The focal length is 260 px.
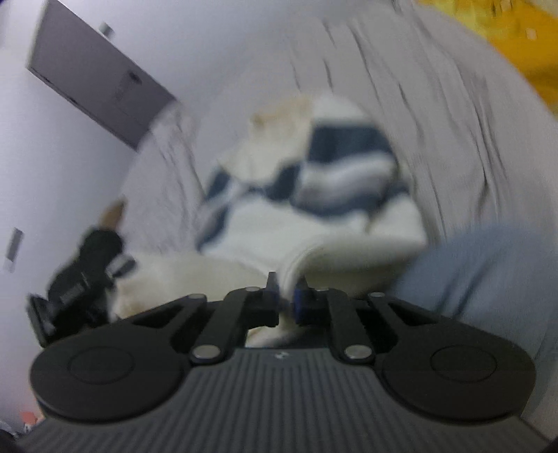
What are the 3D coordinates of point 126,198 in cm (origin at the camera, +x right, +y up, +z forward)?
(-70.7, 9.2, 100.6)

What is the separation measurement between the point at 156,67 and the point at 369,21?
4.382ft

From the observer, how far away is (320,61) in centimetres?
61.1

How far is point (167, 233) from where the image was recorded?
67.8 cm

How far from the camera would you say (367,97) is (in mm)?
463

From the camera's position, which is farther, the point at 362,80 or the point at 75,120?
the point at 75,120

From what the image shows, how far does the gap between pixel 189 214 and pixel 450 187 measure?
589 mm

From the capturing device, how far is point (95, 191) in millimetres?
1706

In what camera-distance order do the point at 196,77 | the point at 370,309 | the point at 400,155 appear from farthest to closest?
1. the point at 196,77
2. the point at 400,155
3. the point at 370,309

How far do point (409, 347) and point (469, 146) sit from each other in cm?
36.5

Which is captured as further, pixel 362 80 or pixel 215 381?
pixel 362 80

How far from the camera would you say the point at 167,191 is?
78.3cm

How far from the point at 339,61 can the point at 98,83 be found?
1.81 meters

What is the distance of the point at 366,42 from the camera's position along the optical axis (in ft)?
1.76

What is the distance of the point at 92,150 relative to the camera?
5.600 ft

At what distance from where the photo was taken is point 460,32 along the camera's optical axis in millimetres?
316

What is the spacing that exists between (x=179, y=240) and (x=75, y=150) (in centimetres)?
184.7

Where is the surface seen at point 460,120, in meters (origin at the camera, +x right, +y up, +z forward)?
(0.278, 0.156, 0.312)

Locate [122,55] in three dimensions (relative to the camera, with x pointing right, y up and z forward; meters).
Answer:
(-1.040, 1.063, 1.174)

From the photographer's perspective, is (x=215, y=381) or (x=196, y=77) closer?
(x=215, y=381)

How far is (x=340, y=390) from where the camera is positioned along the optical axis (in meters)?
0.04

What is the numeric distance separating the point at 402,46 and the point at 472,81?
0.705 ft

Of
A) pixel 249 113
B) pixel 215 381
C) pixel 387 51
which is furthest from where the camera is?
pixel 249 113
